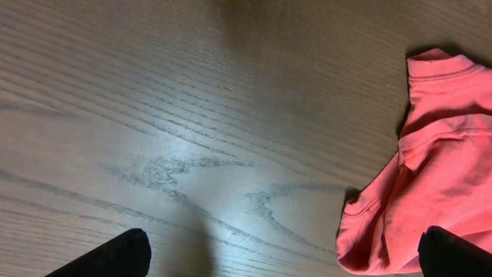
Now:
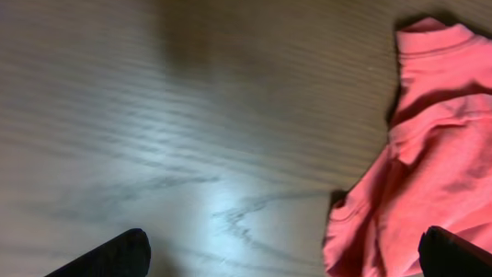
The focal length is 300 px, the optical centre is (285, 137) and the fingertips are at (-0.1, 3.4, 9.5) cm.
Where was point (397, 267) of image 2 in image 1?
[399, 257]
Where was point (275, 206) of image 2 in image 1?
[298, 194]
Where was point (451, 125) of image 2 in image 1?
[450, 139]
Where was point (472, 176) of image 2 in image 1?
[468, 183]
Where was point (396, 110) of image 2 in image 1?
[405, 123]
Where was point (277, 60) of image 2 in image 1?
[311, 72]
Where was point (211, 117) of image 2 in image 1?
[253, 112]
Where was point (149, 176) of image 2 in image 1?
[201, 155]
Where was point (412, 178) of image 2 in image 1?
[415, 182]
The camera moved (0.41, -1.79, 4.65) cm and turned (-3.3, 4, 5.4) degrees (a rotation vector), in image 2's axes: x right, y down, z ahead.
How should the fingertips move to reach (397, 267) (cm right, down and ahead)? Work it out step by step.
Match in image 1: (399, 257)
Lens distortion: small
With the camera's turn undone = (399, 257) rotated by (3.3, -4, -5.4) degrees = (383, 225)
Disparity in y = 225 - 267 = -42 px
Pixels from centre = 225 - 137 = 88 px
Depth = (focal length · move down - pixels from centre · move ahead) / disparity = (300 · (-1.79) - 88 · 4.65) / (-42) = (-537 - 409.2) / (-42) = -946.2 / (-42) = 22.5 cm
Right of the camera = (x - centre x) · depth / focal length = (397 - 285) · 22.5 / 300 = 8.4 cm
Down from the camera = (y - centre y) · depth / focal length = (267 - 137) · 22.5 / 300 = 9.8 cm
Offset = (right, down, depth) - fingertips = (8.4, 9.8, 22.5) - (-0.1, 3.4, 9.5) = (8.5, 6.4, 13.0) cm
Would closing now pinch that exact spot? no
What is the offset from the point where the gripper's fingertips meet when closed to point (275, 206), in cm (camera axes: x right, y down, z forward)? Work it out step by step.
Match in image 1: (298, 194)
Lens distortion: small
With the camera's turn undone = (298, 194) rotated by (3.3, -4, -5.4) degrees = (281, 176)
Disparity in y = 176 - 206 = -30 px
Pixels from centre = 176 - 137 = 39 px
Depth = (focal length · move down - pixels from centre · move ahead) / disparity = (300 · (-1.79) - 39 · 4.65) / (-30) = (-537 - 181.35) / (-30) = -718.35 / (-30) = 23.9 cm
Right of the camera = (x - centre x) · depth / focal length = (275 - 285) · 23.9 / 300 = -0.8 cm
Down from the camera = (y - centre y) · depth / focal length = (206 - 137) · 23.9 / 300 = 5.5 cm
Offset = (right, down, depth) - fingertips = (-0.8, 5.5, 23.9) - (-0.1, 3.4, 9.5) = (-0.7, 2.1, 14.4) cm
Would closing now pinch that exact spot? no
